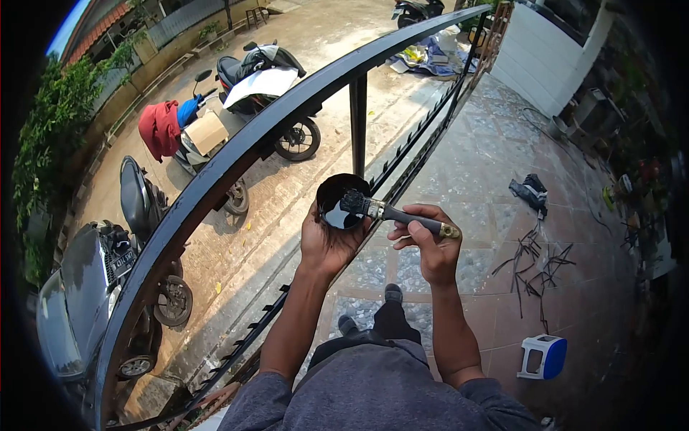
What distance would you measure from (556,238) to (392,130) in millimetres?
1846

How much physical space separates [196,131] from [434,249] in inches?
61.70

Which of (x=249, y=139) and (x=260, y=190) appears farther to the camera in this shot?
(x=260, y=190)

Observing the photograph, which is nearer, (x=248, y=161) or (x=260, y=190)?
(x=248, y=161)

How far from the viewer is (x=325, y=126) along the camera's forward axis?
213.6 cm

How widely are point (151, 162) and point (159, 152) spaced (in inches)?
63.47

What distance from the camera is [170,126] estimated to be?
1102 mm

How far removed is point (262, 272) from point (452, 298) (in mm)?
1565

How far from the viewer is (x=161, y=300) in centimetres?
139.4

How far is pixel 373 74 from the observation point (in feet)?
7.94

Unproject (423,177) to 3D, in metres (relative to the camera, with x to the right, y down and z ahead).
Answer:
(0.623, -0.252, 1.736)

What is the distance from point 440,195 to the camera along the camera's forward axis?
1607 mm

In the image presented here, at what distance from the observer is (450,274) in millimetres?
274

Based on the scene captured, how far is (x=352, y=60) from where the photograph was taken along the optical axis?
316mm

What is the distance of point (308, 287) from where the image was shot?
1.036ft

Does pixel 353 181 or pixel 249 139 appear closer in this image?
pixel 249 139

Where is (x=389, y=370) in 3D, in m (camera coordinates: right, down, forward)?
(0.076, 0.301, 0.323)

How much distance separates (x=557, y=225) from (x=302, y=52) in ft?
12.20

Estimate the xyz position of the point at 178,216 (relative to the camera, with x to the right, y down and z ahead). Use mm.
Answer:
(-210, 11, 214)

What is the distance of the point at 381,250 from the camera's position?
149.9 cm

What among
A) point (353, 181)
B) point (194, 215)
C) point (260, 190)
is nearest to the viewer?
point (194, 215)

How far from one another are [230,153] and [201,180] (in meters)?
0.05

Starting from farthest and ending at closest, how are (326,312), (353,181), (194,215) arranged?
(326,312) → (353,181) → (194,215)
